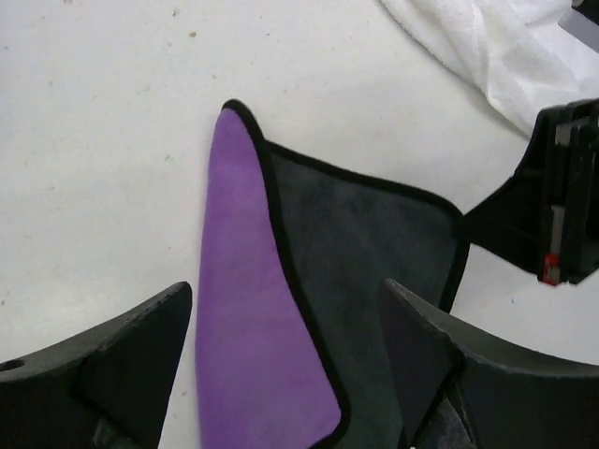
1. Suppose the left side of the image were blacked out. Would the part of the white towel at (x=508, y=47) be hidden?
no
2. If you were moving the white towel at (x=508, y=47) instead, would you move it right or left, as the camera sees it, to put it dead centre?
left
